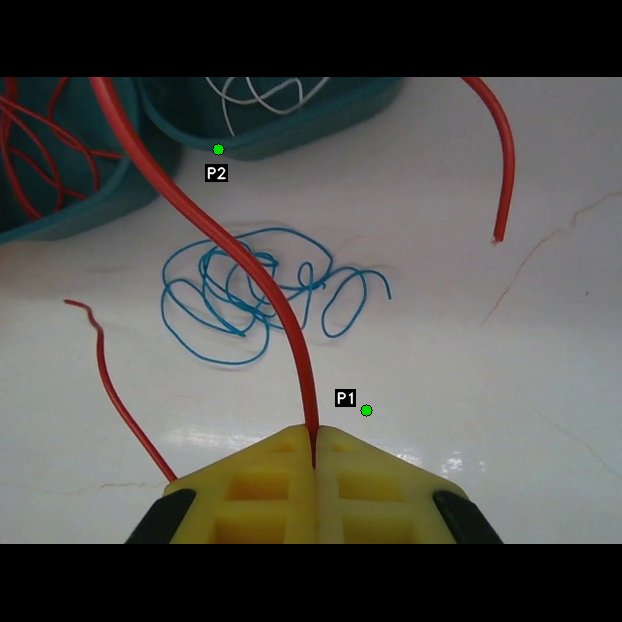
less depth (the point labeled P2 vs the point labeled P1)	The point labeled P2
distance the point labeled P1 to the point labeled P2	0.19m
